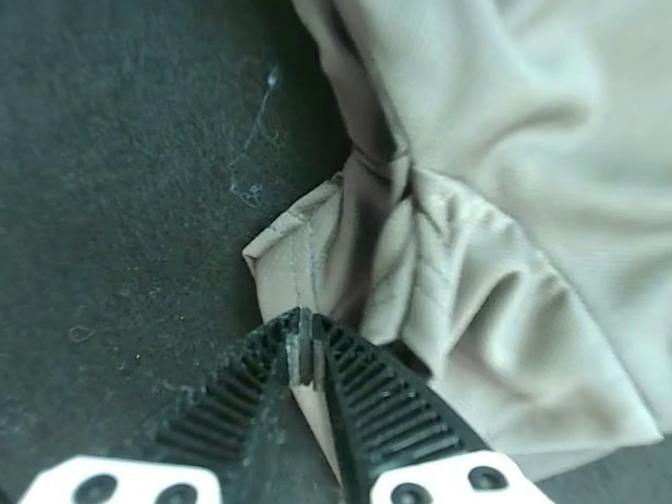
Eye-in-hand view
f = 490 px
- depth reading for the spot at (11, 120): 13.9 cm
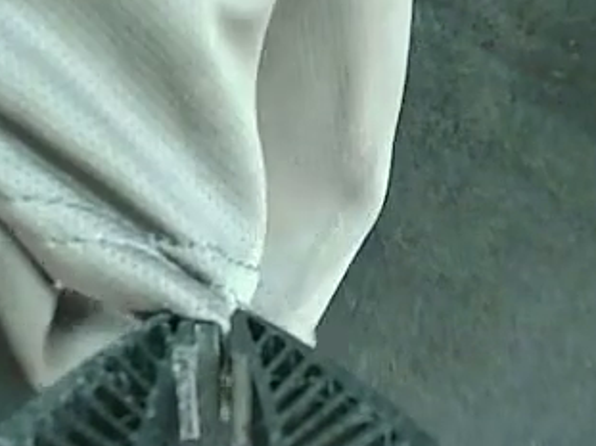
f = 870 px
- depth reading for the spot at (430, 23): 19.1 cm
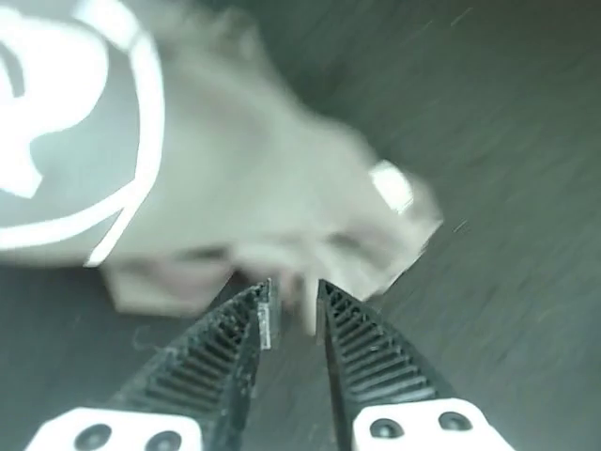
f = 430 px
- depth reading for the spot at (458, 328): 20.3 cm
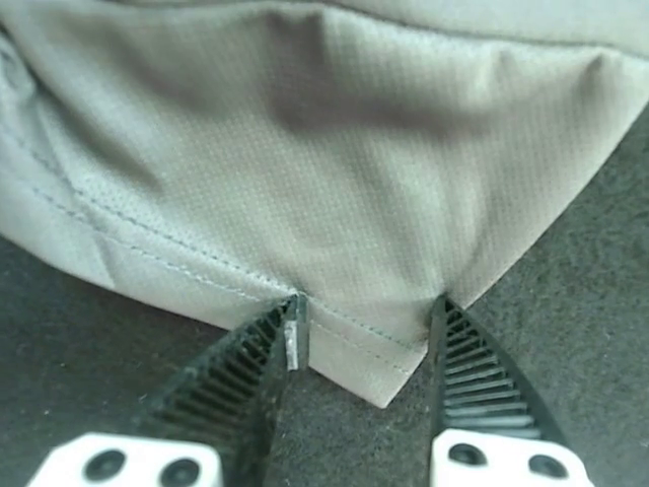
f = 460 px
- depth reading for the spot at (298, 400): 13.9 cm
